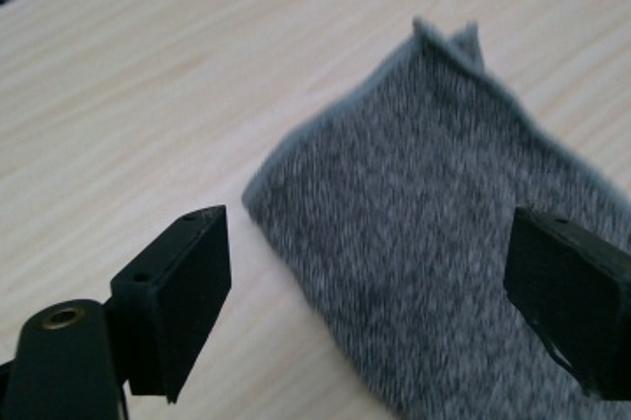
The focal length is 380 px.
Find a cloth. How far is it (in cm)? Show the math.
Pixel: (384, 193)
Edges: (362, 376), (588, 166)
Span in pixels = sqrt((588 - 362)**2 + (376 - 166)**2) = 309 px
True span ~ 14.3 cm
Distance from the camera = focal length * true span / span in pixels = 380 * 14.3 / 309 = 17.6 cm
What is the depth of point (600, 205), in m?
0.174
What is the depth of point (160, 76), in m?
0.215
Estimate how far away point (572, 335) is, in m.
0.074
